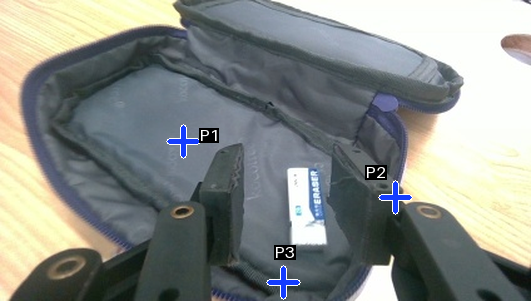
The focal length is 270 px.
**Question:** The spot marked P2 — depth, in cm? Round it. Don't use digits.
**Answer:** seven centimetres

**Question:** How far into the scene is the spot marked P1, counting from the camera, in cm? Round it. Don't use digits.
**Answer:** eighteen centimetres

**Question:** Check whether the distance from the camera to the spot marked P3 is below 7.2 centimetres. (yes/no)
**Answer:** no

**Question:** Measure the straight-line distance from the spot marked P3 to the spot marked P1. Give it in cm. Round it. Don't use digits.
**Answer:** ten centimetres

